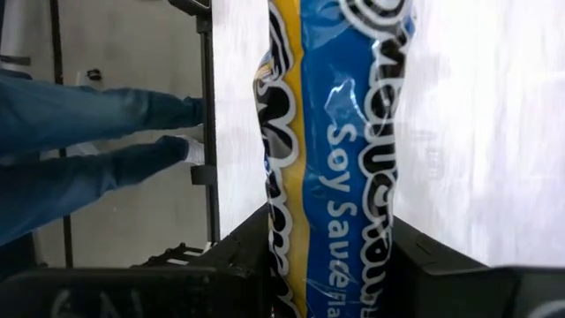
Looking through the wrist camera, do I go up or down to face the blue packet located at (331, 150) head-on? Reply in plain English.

For the fingers to point right at the blue packet located at (331, 150), the wrist-cam view says move up.

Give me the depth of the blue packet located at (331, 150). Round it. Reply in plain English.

The estimated depth of the blue packet located at (331, 150) from the camera is 2 inches.

